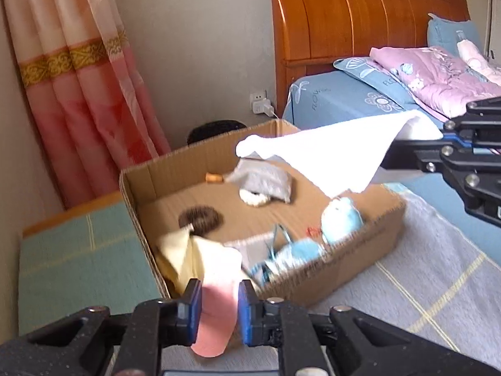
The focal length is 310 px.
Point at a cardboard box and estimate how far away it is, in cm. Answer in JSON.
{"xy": [158, 188], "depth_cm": 42.1}
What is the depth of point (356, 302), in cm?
28.6
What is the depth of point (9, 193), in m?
0.427
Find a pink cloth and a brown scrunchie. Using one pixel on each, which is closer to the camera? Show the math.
Pink cloth: at (87, 94), depth ~ 69.0 cm
Brown scrunchie: at (204, 218), depth ~ 36.6 cm
Depths: 36.6 < 69.0
Closer to the camera: brown scrunchie
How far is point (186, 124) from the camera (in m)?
1.286
